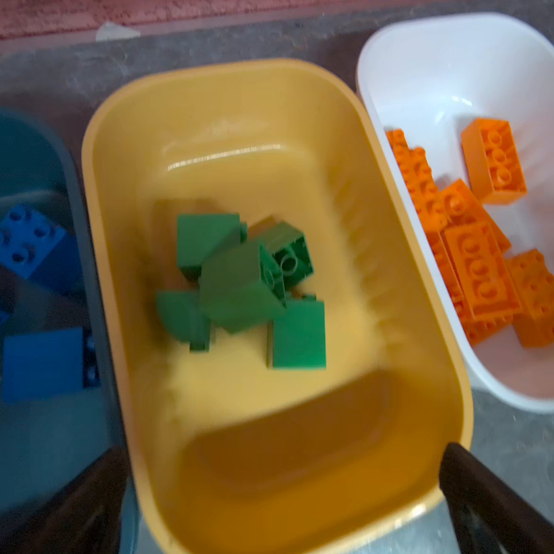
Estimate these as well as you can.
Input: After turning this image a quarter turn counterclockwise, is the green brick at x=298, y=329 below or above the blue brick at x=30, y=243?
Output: Above
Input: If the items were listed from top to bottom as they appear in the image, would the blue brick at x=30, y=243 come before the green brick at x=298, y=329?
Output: Yes
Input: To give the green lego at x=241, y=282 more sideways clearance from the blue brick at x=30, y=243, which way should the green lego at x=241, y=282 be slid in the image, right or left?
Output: Right
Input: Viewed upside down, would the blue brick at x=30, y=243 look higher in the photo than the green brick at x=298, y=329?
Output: No
